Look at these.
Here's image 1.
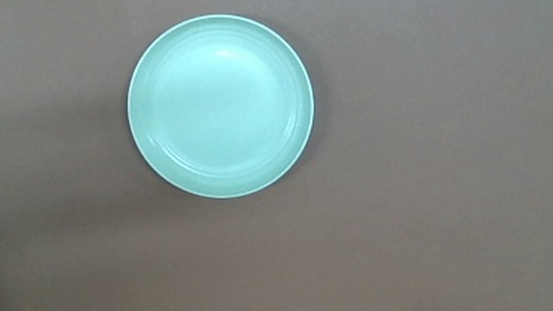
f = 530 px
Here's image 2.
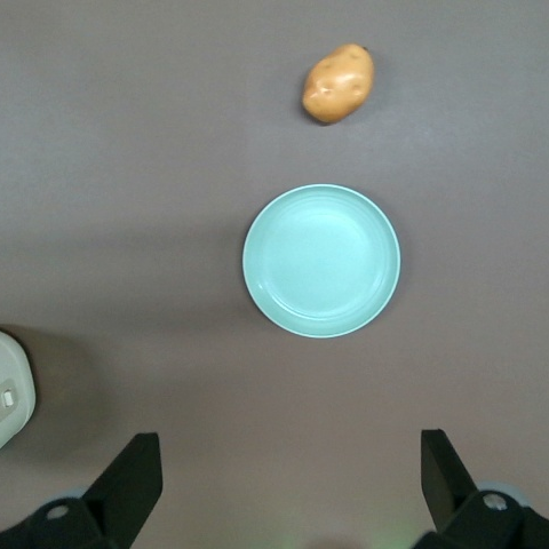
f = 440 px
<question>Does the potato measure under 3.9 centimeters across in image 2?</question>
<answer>No</answer>
